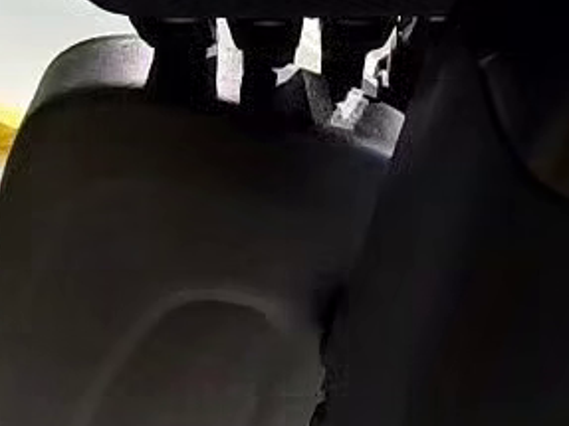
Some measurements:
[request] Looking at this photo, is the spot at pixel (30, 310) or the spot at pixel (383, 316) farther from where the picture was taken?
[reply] I'd go with the spot at pixel (30, 310).
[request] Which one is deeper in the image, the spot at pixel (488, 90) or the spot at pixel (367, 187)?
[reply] Looks like the spot at pixel (367, 187).
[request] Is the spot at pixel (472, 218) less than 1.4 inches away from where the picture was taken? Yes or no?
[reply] no
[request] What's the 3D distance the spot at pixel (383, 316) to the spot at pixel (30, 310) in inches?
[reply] The distance is about 2.8 inches.
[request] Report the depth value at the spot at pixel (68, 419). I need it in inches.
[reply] About 5.1 inches from the camera.
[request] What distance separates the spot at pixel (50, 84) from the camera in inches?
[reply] About 4.5 inches.
